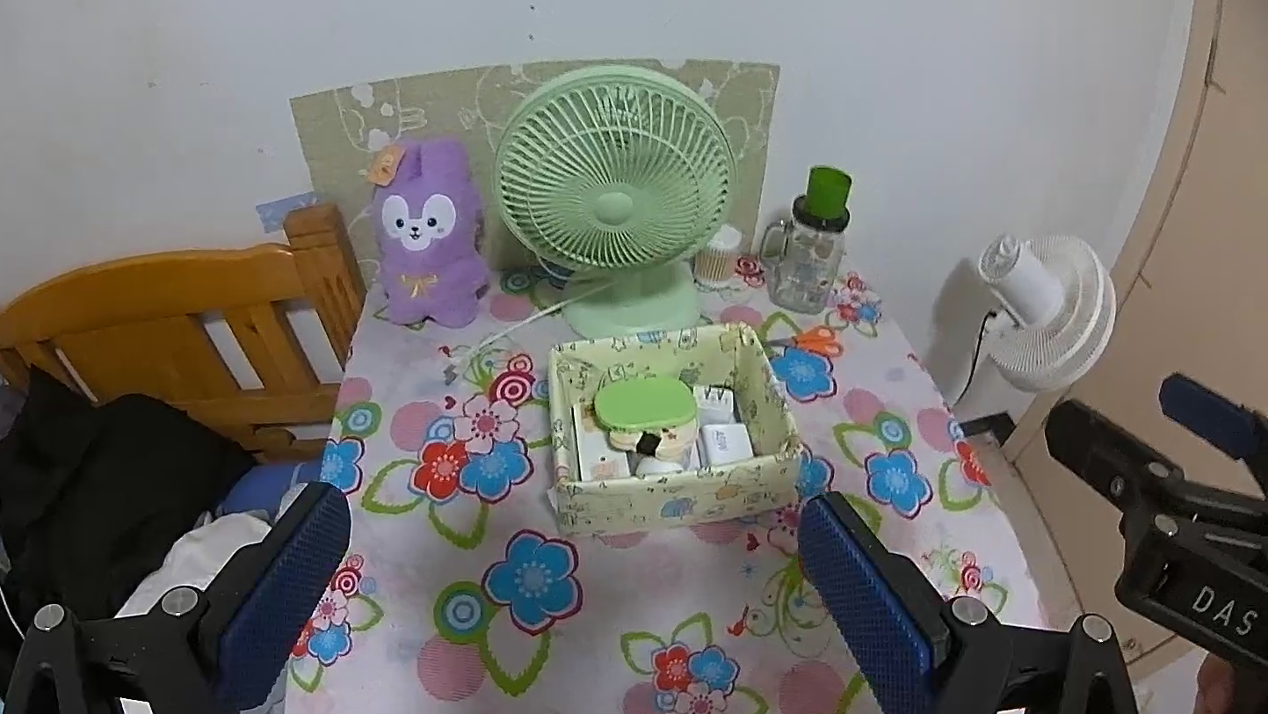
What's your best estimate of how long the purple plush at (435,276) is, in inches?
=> Probably 8.7 in.
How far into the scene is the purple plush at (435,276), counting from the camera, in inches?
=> I'd estimate 24.1 in.
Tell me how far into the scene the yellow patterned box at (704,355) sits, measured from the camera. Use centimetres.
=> Around 51.2 cm.
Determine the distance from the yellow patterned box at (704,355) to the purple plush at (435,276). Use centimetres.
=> The distance is about 31.5 cm.
